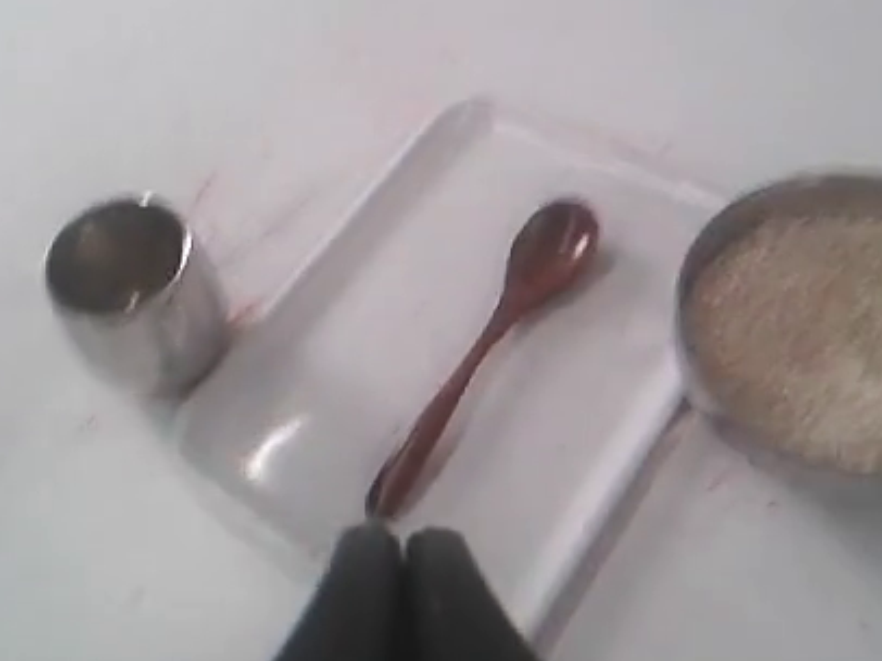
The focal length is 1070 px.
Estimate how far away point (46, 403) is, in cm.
55.1
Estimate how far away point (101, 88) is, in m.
0.680
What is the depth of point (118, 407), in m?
0.543
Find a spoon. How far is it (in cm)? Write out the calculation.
Pixel: (479, 355)
Edge pixels: (374, 479), (589, 206)
Apparent size = √((589 − 374)² + (479 − 206)²) = 347 px
Real size ≈ 17.3 cm
Distance = focal length × real size / apparent size = 1070 × 17.3 / 347 = 53.3 cm
